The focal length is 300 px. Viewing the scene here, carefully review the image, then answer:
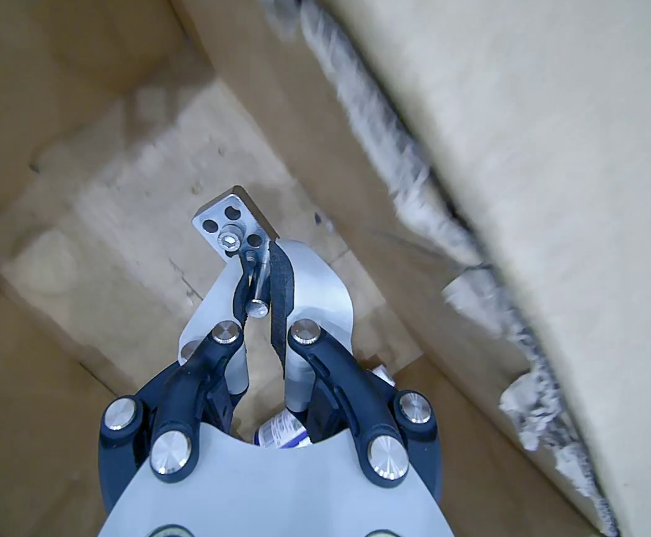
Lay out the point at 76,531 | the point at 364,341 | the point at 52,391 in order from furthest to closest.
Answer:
the point at 364,341
the point at 52,391
the point at 76,531

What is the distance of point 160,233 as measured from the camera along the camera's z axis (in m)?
0.197

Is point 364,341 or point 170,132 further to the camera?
point 364,341

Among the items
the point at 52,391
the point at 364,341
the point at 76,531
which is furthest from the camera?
the point at 364,341

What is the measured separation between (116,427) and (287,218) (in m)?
0.164

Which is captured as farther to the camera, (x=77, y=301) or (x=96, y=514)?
(x=77, y=301)

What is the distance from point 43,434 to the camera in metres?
0.155

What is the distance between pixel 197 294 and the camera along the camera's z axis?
0.705ft

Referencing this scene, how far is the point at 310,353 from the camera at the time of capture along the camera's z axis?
8.2cm

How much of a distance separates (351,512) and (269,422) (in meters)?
0.179

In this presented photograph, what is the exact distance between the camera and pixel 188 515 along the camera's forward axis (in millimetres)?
61

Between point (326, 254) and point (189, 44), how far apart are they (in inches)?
6.54

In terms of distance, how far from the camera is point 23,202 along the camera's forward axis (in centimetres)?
17.3

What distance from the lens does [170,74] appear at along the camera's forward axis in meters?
0.171

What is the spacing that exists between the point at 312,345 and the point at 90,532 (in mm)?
180

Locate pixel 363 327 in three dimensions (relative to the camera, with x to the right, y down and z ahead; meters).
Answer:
(0.028, 0.049, 0.250)

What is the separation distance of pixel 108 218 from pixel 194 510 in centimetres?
19.5

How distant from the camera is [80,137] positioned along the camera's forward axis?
170 mm

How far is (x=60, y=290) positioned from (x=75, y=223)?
0.170ft

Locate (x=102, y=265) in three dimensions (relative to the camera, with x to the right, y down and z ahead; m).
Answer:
(-0.159, -0.001, 0.195)

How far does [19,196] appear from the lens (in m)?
0.171

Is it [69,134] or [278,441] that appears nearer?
[69,134]

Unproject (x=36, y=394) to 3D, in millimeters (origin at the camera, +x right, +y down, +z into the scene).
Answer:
(-180, 80, 167)
